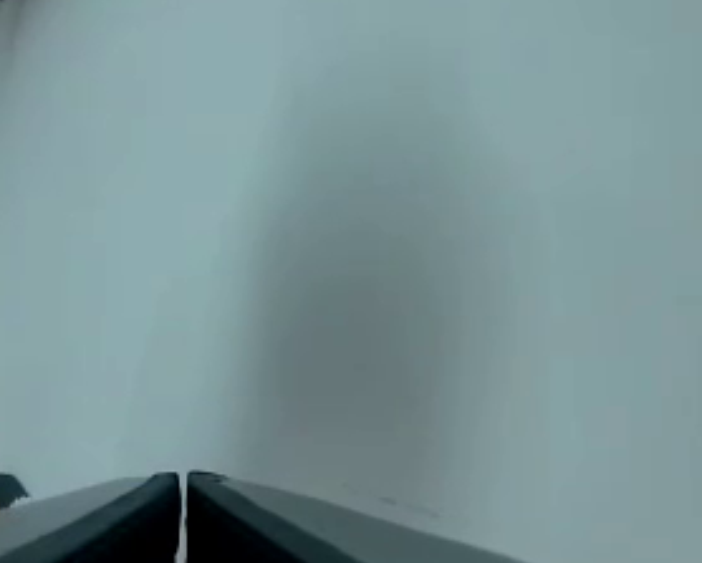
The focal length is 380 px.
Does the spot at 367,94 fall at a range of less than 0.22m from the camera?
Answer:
No.
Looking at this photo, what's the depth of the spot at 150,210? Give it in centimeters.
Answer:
Approximately 56.4cm.
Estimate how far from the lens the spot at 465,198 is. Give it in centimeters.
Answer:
I'd estimate 38.8cm.
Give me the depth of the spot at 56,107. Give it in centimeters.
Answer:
77.2cm from the camera.
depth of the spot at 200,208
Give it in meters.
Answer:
Roughly 0.520m from the viewpoint.
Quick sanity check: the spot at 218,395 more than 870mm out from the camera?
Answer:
No.
